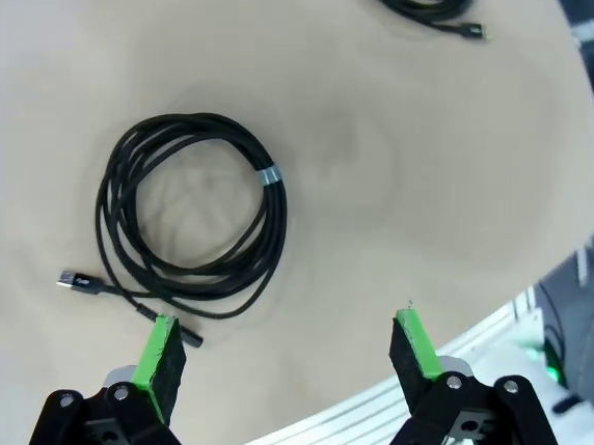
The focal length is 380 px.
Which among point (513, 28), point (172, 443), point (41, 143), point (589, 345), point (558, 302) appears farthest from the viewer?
point (589, 345)

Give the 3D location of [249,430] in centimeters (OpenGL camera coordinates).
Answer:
(-4.1, -18.6, -29.8)

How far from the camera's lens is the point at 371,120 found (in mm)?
284

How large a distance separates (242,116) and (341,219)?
0.108 m

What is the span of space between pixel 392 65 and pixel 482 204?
0.147 metres

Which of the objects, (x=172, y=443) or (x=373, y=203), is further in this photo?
(x=373, y=203)

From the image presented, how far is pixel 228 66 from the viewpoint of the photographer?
0.258 m

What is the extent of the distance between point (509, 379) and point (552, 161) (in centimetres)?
33.2

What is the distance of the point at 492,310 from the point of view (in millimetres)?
332

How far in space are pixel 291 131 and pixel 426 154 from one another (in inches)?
4.51

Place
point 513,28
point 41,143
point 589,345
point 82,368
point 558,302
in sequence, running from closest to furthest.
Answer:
1. point 41,143
2. point 82,368
3. point 513,28
4. point 558,302
5. point 589,345

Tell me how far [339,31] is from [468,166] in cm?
16.0

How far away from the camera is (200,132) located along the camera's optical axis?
24.2 centimetres

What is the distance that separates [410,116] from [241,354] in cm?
23.6

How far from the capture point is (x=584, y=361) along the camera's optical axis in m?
1.662

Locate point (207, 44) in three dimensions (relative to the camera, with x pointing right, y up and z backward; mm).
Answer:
(-66, 133, -253)

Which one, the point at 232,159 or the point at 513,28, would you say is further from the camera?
the point at 513,28

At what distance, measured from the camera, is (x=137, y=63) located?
0.244 metres

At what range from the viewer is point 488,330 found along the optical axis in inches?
20.20

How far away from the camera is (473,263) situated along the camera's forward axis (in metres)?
0.319

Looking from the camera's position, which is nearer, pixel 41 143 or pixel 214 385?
pixel 41 143

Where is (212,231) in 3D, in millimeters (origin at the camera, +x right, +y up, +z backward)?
(-62, -7, -271)

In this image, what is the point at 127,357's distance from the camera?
269 mm
